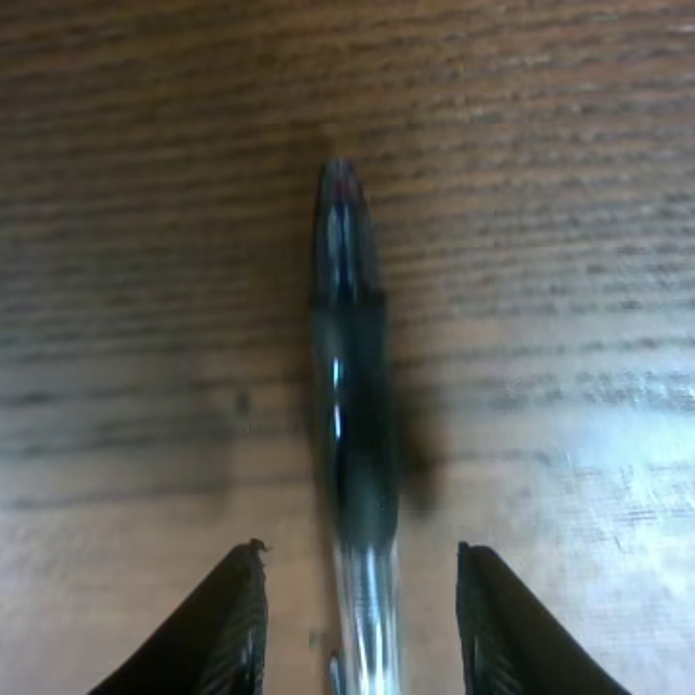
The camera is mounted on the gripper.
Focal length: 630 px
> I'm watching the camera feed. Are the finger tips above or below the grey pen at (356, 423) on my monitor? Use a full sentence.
The finger tips appear below the grey pen at (356, 423) in the image.
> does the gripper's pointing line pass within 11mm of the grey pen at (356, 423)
no
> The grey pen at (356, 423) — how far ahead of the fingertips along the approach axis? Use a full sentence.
The axial distance from the jaws to the grey pen at (356, 423) is 8mm.
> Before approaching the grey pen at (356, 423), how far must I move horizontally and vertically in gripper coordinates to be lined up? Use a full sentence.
Aligning the claw with the grey pen at (356, 423) in the gripper's frame takes 1mm left and 22mm up.
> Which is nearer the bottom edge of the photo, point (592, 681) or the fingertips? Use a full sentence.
Point (592, 681) is closer to the bottom edge than the fingertips.
